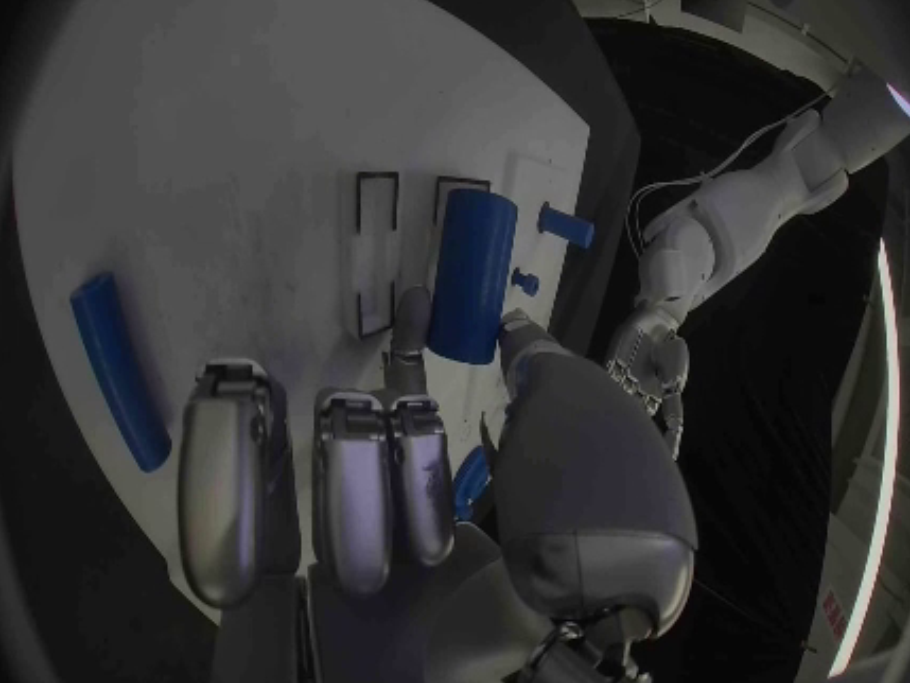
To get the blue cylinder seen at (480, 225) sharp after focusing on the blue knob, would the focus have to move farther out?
No
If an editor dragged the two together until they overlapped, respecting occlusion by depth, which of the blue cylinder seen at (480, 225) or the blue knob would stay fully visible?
The blue cylinder
